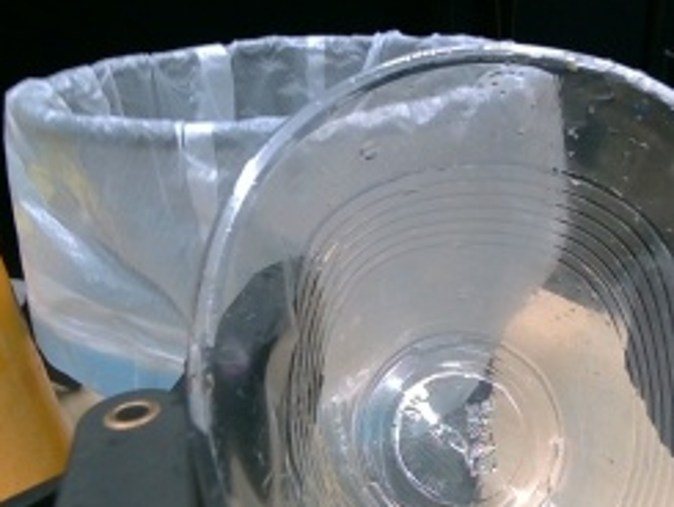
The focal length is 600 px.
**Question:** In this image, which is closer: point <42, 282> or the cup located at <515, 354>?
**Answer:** The cup located at <515, 354>.

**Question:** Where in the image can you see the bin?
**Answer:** <116, 205>

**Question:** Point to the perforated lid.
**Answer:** No perforated lid in view.

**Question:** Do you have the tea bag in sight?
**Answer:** No.

